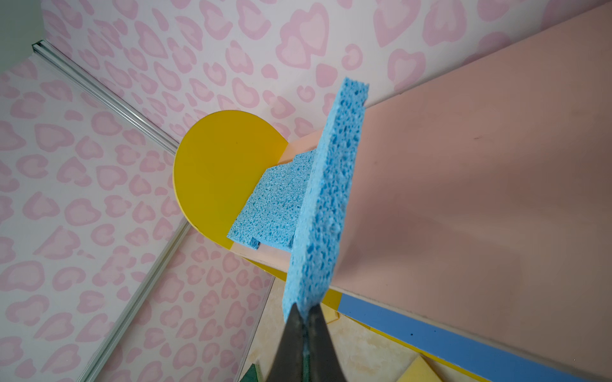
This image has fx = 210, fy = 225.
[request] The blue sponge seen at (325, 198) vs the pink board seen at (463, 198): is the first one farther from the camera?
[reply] No.
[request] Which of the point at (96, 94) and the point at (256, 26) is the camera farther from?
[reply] It's the point at (96, 94).
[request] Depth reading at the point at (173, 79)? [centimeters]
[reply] Looks like 54.9 cm.
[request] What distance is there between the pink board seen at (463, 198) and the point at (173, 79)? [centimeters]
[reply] Somewhere around 66.2 cm.
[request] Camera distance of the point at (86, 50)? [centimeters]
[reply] 56.2 cm, roughly.
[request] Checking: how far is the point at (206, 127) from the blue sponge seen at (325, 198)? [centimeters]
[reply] Around 27.3 cm.
